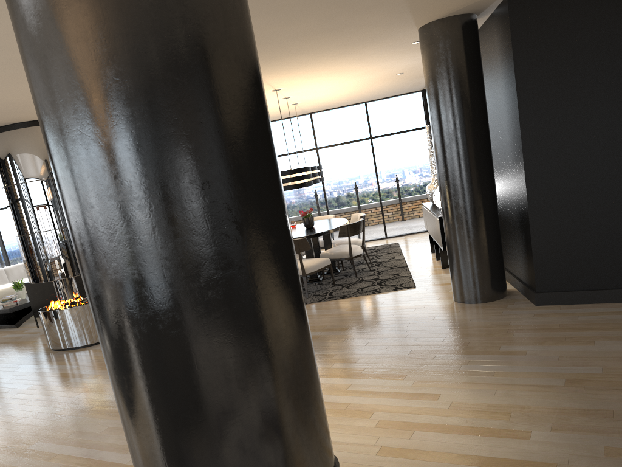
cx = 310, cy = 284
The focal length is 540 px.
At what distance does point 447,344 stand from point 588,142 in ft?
6.81

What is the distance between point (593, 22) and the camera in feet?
14.1

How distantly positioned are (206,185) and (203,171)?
5cm

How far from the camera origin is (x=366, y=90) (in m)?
8.95

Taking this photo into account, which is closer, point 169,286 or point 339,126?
point 169,286

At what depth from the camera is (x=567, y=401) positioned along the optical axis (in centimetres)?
321

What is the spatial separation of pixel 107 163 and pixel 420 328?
368 cm

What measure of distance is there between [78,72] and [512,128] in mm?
4182

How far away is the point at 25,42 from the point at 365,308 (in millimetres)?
4612

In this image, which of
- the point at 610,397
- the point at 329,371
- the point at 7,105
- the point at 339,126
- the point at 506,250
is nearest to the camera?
the point at 610,397

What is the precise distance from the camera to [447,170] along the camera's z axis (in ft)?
17.3

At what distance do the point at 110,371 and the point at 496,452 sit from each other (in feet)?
6.47

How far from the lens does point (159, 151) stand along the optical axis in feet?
6.31

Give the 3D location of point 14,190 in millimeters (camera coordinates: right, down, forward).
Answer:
(-3474, -1105, 6290)

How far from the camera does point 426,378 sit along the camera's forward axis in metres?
3.90

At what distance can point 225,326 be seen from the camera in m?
2.08

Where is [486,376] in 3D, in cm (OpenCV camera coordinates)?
(123, 64, 375)

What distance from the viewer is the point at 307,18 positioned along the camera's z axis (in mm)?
4125

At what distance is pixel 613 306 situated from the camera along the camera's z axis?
466 cm

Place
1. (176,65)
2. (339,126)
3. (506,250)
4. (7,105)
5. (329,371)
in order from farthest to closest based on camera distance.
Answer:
(339,126) → (506,250) → (7,105) → (329,371) → (176,65)

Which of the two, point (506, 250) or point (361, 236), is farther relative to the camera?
point (361, 236)

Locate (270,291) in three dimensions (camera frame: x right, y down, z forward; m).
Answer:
(-0.16, 0.03, 2.17)
